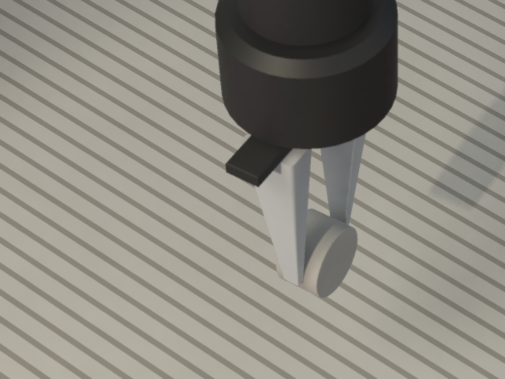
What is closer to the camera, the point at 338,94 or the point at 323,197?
the point at 338,94

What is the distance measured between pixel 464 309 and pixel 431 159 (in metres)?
0.100

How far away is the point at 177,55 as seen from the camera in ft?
3.427

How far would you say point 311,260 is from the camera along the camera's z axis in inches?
31.79

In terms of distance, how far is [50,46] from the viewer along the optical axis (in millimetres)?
1048

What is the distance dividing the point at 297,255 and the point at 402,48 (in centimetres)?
28.9

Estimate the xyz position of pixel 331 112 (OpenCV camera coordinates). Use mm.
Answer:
(30, -29, 711)

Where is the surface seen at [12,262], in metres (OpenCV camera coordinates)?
(-0.122, 0.037, 0.947)

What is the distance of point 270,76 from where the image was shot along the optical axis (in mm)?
699

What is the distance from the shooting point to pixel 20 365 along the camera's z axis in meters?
0.905

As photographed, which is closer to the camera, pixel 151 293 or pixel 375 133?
pixel 151 293

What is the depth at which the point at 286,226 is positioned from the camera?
0.775 meters

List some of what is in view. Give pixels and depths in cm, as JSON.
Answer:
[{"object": "cylinder", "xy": [325, 253], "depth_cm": 80.5}]

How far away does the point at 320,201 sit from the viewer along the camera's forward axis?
0.977 metres

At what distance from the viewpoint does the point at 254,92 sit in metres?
0.711

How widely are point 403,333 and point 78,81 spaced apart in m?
0.240

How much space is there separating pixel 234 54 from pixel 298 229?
10.0 centimetres

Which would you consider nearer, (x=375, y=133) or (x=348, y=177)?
(x=348, y=177)
